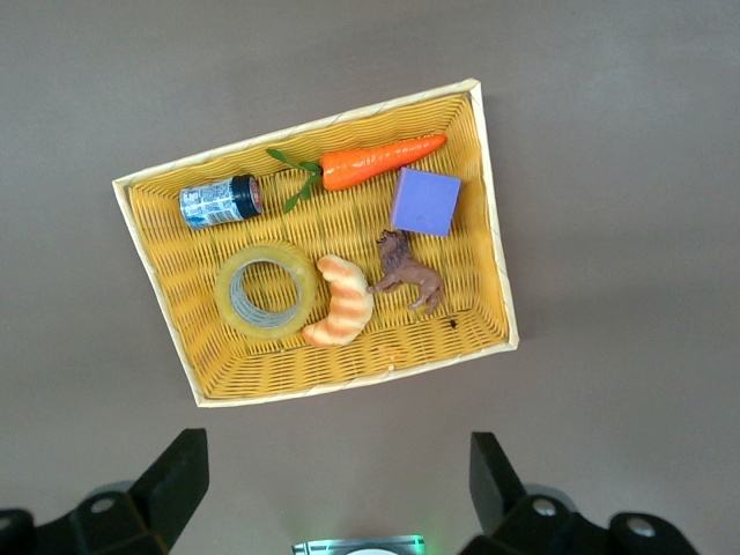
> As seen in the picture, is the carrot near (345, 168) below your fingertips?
no
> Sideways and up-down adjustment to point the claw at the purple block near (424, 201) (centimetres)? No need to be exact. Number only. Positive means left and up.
(-7, 10)
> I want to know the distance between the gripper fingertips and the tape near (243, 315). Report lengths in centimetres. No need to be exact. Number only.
38
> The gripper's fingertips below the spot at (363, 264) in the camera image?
yes
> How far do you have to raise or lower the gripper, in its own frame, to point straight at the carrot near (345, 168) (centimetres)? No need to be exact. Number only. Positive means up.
14
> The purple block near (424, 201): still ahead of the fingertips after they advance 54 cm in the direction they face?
no
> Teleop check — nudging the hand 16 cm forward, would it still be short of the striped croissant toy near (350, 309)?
yes
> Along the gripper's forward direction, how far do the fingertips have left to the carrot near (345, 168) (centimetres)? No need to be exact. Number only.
34
